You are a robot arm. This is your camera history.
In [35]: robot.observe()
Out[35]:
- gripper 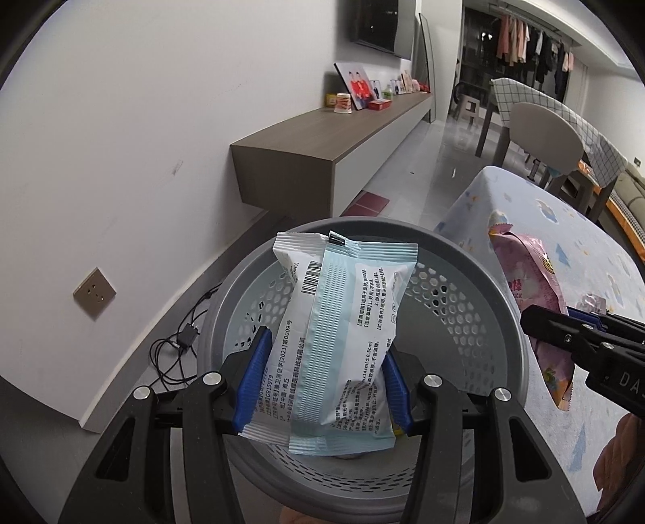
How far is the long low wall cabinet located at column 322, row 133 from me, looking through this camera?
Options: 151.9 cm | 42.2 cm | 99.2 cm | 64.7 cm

64.7 cm

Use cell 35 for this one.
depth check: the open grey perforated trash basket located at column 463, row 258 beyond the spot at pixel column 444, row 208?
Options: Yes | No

No

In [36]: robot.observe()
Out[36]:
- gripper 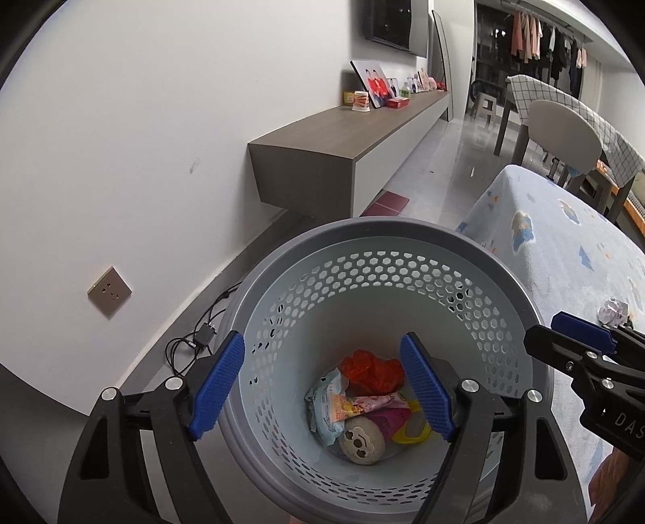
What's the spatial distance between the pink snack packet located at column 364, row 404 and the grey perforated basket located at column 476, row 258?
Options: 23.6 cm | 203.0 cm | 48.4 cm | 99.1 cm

23.6 cm

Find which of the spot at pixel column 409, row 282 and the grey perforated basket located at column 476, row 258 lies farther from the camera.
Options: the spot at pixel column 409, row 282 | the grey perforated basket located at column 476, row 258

the spot at pixel column 409, row 282

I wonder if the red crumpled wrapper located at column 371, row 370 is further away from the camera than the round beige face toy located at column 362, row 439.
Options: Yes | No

Yes

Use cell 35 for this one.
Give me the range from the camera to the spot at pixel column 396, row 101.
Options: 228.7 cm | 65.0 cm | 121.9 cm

121.9 cm

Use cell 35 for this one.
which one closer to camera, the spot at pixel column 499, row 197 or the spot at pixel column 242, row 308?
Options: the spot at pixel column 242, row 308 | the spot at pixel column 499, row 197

the spot at pixel column 242, row 308

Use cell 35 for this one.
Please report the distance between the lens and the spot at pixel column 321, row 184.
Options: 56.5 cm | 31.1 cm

56.5 cm

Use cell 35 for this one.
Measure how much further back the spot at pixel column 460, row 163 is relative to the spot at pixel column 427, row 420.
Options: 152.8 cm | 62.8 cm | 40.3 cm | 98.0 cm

152.8 cm

